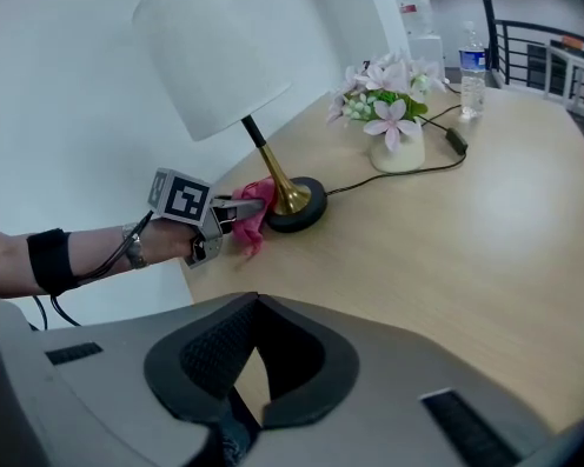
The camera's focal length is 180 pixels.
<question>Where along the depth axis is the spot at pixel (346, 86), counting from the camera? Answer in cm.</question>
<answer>23.0</answer>
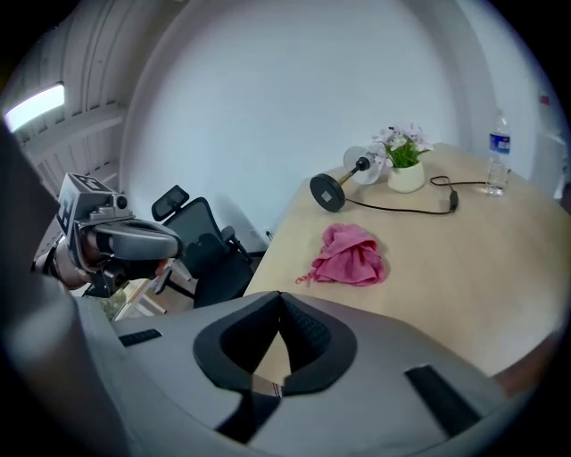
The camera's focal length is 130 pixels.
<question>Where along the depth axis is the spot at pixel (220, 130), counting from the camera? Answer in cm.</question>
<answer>90.1</answer>
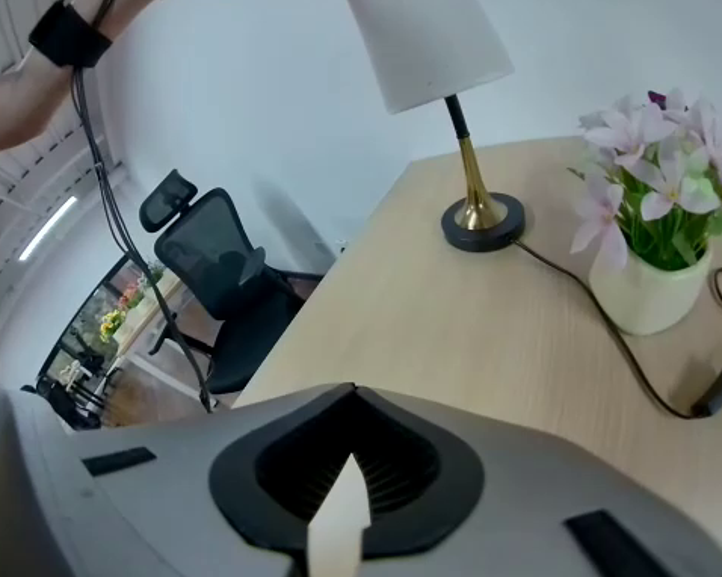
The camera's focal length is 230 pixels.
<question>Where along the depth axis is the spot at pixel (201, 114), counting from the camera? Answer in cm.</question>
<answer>89.6</answer>
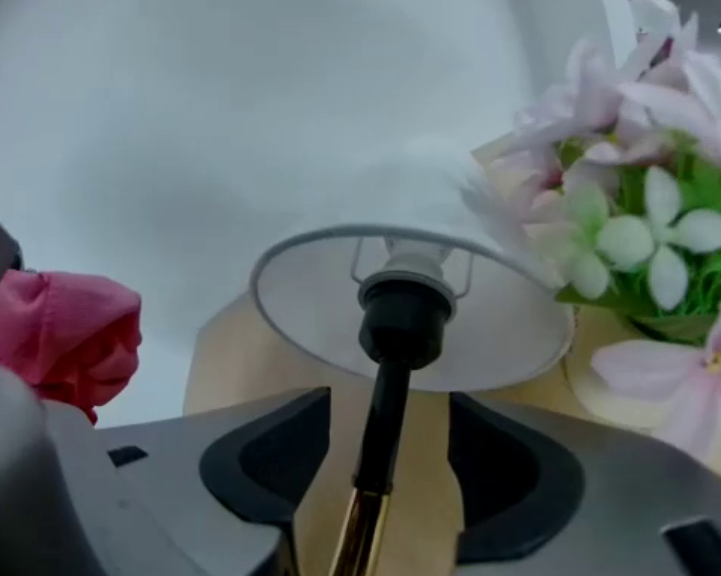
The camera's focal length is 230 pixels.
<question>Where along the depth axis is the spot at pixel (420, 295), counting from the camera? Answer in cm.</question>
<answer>9.7</answer>
